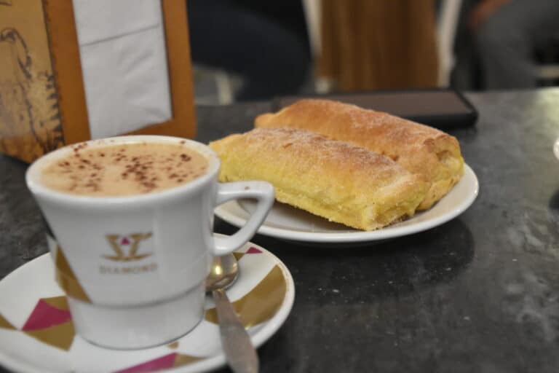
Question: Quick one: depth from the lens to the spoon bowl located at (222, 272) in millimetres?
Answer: 543 mm

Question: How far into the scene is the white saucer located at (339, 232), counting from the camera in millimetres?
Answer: 596 mm

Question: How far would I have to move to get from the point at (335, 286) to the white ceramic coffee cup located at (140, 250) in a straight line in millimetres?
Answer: 124 mm

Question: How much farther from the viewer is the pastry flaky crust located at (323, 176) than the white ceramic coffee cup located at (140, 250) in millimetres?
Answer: 137 mm

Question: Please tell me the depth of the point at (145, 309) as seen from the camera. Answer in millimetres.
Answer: 495 mm

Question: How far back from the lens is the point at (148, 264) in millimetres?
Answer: 484 mm

